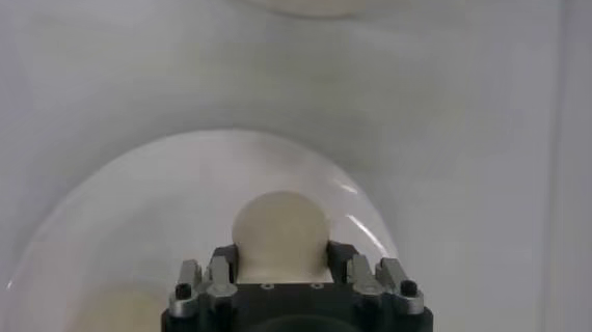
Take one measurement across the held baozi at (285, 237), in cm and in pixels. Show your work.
Real size ≈ 6.5 cm
Edges: (233, 237), (329, 237)
Size in pixels = 329 − 233 = 96 px
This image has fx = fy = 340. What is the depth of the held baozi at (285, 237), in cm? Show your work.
Distance = focal length × real size / size in pixels = 340 × 6.5 / 96 = 23.0 cm
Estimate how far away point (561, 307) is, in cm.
35.7
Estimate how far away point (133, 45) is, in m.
0.258
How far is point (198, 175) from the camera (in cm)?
25.9
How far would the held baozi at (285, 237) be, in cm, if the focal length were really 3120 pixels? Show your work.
Distance = focal length × real size / size in pixels = 3120 × 6.5 / 96 = 211.2 cm
